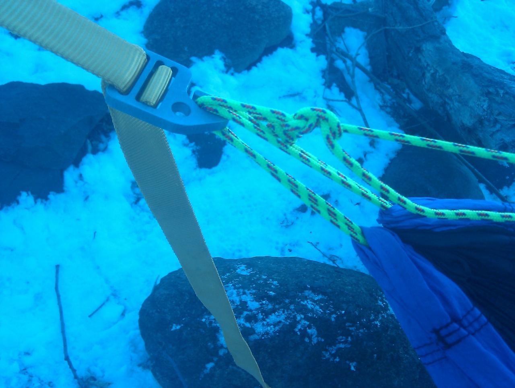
Is the braided rope seen at (299, 189) at less than 0.6 meters from the camera?
A: Yes B: No
A: Yes
Is the bare twig seen at (419, 118) at less than 1 meter from the camera?
A: Yes B: No
A: Yes
Is the plastic buckle at less than 0.1 meters from the camera?
A: No B: Yes
A: No
Is the spot at pixel (323, 331) at less than 0.9 meters from the camera?
A: Yes B: No
A: Yes
Is the spot at pixel (220, 229) at less than 0.2 meters from the camera?
A: No B: Yes
A: No
Is the spot at pixel (446, 179) at less than 0.3 meters from the camera?
A: No B: Yes
A: No
